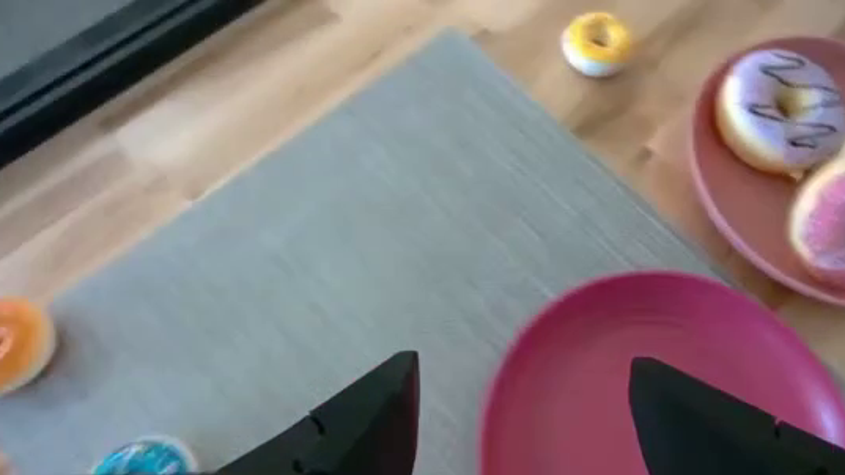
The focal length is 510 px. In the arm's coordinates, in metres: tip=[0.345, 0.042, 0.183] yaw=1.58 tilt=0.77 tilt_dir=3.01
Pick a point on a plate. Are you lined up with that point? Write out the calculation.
Plate: at (734, 187)
Going straight down, the gripper lands at: (462, 457)
Offset right in the image ≈ 0.169 m
Offset up in the image ≈ 0.162 m
Image right, in the arm's axes = (cos(yaw), sin(yaw)) = (cos(1.58), sin(1.58)) = (-0.009, 1.000)
Image up, in the arm's axes = (-sin(yaw), cos(yaw)) = (-1.000, -0.009)
Move = offset right * image right + offset up * image up = 0.169 * (-0.009, 1.000) + 0.162 * (-1.000, -0.009) = (-0.164, 0.168) m
Goal = tip + move = (0.345, 0.042) + (-0.164, 0.168) = (0.181, 0.210) m
Length of the move = sqrt((-0.164)^2 + 0.168^2) = 0.235 m
Lined up (within 0.02 m)? 0.235 >= 0.02, so no
